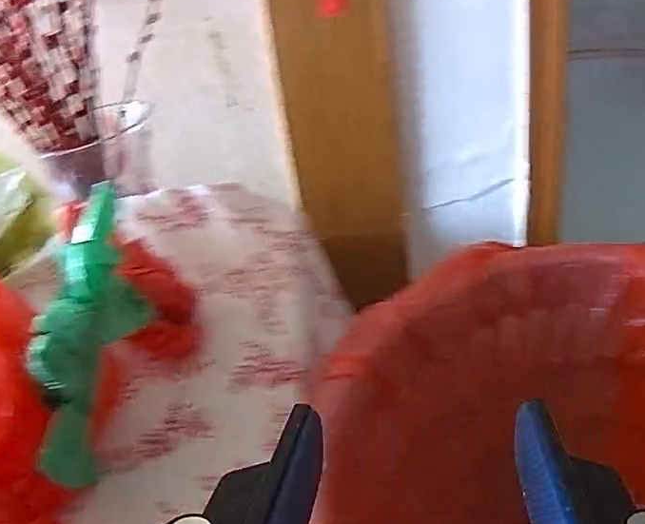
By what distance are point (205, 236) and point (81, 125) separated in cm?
25.4

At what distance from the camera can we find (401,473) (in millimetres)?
276

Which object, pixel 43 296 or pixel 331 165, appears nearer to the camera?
pixel 43 296

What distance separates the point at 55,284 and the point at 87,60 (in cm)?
27.2

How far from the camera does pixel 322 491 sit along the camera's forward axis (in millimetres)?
212

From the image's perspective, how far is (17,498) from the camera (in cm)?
20.6

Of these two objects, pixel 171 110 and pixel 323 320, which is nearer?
pixel 323 320

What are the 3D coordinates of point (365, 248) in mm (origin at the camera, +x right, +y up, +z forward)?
(70, 22, 950)

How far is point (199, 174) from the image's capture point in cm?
89.8

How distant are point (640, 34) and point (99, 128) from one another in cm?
105.6

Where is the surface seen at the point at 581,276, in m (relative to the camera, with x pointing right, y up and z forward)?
(0.142, -0.008, 0.301)

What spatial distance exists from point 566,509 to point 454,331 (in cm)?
21.3

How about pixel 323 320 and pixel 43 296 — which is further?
pixel 43 296

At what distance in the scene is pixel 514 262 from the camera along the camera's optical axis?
0.30 meters

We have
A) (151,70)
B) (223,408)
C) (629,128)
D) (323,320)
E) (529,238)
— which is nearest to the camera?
(223,408)

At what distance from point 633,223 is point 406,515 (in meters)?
1.26

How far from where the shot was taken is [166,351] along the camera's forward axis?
309mm

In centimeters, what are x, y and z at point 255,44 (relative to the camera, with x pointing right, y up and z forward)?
(-10.1, 30.4, 78.5)

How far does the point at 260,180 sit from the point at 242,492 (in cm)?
83.1

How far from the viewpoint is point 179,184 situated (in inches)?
35.79

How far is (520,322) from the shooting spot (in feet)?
1.01

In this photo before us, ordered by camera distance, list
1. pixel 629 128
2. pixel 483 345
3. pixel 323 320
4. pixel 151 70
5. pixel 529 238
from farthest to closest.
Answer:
1. pixel 629 128
2. pixel 529 238
3. pixel 151 70
4. pixel 323 320
5. pixel 483 345

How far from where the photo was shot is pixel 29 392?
230mm
